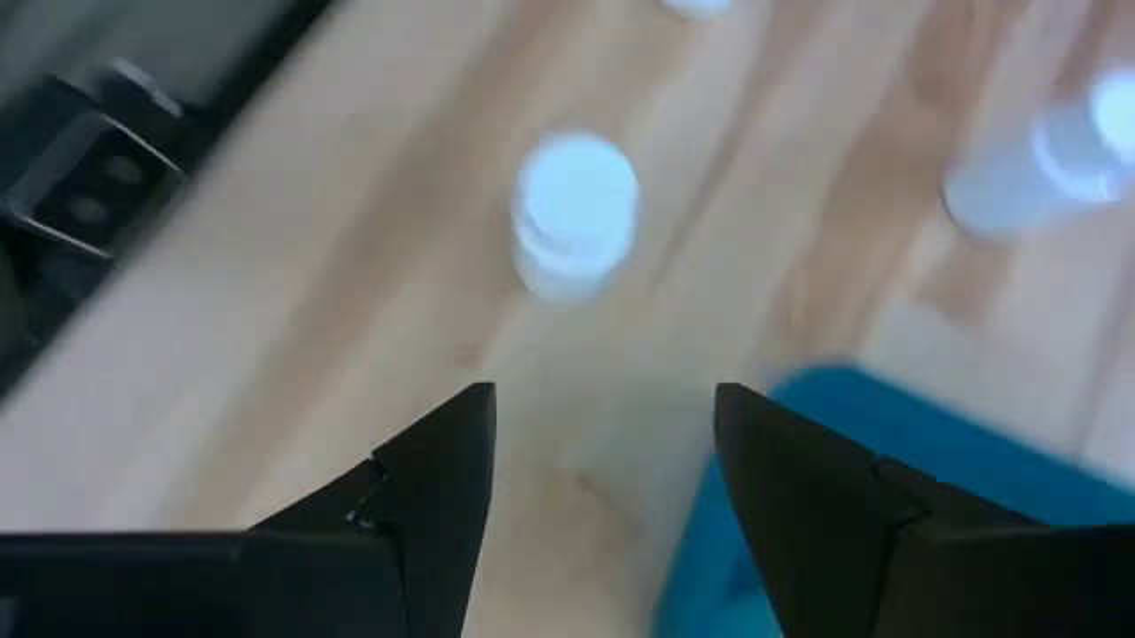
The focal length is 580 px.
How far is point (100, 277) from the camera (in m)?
0.222
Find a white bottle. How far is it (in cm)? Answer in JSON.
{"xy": [1057, 171], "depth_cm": 21.1}
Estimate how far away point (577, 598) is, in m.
0.216
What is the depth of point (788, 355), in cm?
24.1
